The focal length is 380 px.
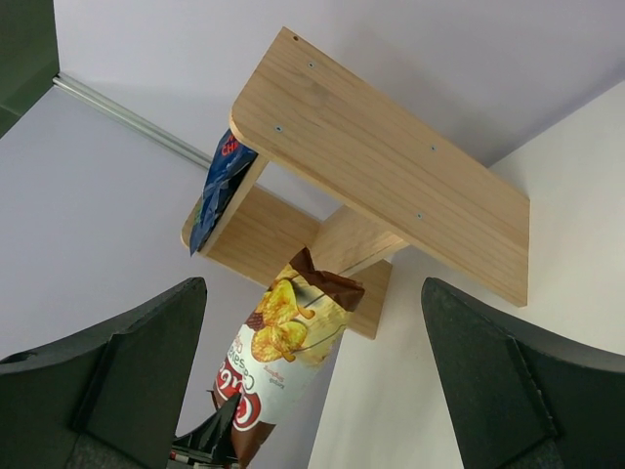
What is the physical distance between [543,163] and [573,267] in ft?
0.744

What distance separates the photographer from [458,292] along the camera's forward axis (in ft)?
0.412

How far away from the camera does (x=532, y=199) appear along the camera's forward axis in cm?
63.4

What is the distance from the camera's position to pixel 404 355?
0.736m

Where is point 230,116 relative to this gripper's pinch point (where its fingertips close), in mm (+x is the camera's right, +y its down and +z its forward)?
(-94, -156, 279)

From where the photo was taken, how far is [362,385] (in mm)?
815

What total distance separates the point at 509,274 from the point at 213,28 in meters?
0.678

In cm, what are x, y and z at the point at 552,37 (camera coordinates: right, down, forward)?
(35.9, -30.6, 57.5)

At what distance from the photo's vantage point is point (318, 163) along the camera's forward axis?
0.459 m

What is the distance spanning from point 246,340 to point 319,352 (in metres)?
0.102

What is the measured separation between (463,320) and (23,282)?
3.040 feet

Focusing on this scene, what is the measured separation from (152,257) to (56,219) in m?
0.220

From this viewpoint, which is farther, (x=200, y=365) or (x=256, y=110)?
(x=200, y=365)

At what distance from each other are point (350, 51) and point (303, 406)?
799 mm

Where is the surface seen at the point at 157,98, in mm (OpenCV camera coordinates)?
(-381, -338, 913)

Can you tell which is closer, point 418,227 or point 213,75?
point 418,227

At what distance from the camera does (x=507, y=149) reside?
29.81 inches

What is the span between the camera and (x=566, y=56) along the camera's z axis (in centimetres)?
59.0

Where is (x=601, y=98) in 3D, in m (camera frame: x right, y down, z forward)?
(0.455, -0.225, 0.604)

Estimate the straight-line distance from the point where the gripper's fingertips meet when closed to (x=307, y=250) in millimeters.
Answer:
415

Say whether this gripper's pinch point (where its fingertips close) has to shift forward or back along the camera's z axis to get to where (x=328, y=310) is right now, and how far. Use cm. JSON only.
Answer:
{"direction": "forward", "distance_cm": 32.0}

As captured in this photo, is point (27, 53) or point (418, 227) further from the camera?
point (27, 53)

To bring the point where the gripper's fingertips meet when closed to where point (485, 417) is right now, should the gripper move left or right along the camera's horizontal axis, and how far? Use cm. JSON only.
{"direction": "right", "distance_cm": 4.5}

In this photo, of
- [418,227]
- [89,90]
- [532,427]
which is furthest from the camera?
[89,90]

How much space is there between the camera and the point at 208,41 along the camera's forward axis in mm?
750

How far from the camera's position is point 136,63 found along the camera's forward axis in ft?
2.763

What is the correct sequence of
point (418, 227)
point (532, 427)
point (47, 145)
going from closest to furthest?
1. point (532, 427)
2. point (418, 227)
3. point (47, 145)
